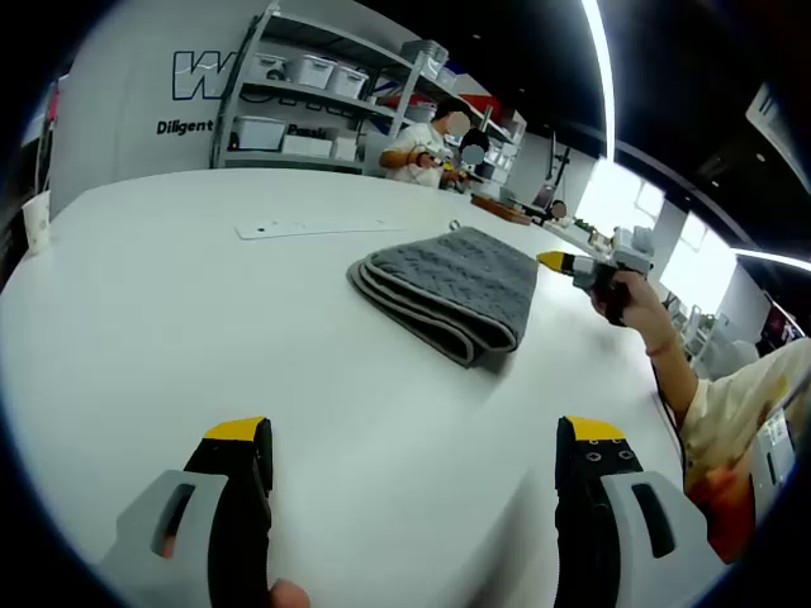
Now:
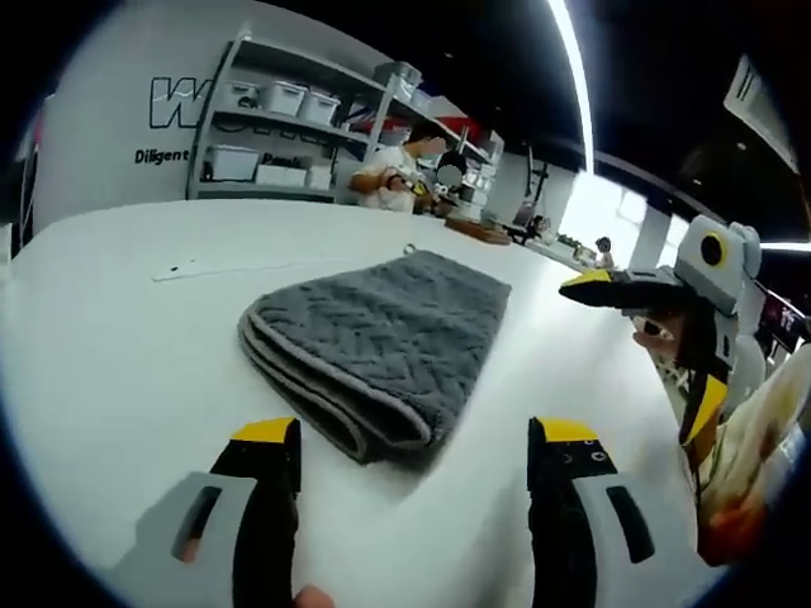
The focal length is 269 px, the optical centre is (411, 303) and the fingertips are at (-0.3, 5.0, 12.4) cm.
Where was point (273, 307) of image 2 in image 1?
[386, 262]
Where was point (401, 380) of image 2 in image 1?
[488, 314]
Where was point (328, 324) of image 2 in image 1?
[430, 278]
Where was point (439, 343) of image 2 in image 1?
[500, 296]
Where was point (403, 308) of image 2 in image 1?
[472, 271]
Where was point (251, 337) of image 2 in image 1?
[374, 283]
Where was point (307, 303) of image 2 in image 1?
[406, 262]
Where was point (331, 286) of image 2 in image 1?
[418, 251]
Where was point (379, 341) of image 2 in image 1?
[465, 291]
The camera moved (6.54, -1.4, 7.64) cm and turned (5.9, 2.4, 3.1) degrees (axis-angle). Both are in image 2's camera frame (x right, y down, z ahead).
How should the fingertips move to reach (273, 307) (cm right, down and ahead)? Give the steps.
Match in image 1: (386, 262)
Lens distortion: too large to triangulate
Depth ~ 18.1 cm
Right of the camera ~ -10.2 cm
Down from the camera ~ 0.3 cm
Offset = (right, down, depth) - fingertips = (-10.2, 0.3, 18.1) - (-0.3, 5.0, 12.4) = (-9.9, -4.7, 5.7) cm
Would closing now pinch that exact spot? no
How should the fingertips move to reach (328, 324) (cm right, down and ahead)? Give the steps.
Match in image 1: (430, 278)
Lens distortion: small
With the camera's turn undone = (430, 278) rotated by (-5.9, -2.4, -3.1) degrees = (418, 305)
Disparity in x = 418 - 328 = 90 px
Pixels from centre = 418 - 411 = 7 px
Depth = (focal length * move right - pixels from centre * move ahead) / disparity = (269 * 6.54 - 7 * 7.64) / 90 = (1759.26 - 53.48) / 90 = 1705.78 / 90 = 19.0 cm
Right of the camera = (x - centre x) * depth / focal length = (328 - 411) * 19.0 / 269 = -5.9 cm
Down from the camera = (y - centre y) * depth / focal length = (324 - 303) * 19.0 / 269 = 1.5 cm
Offset = (right, down, depth) - fingertips = (-5.9, 1.5, 19.0) - (-0.3, 5.0, 12.4) = (-5.6, -3.5, 6.6) cm
Would closing now pinch that exact spot? no
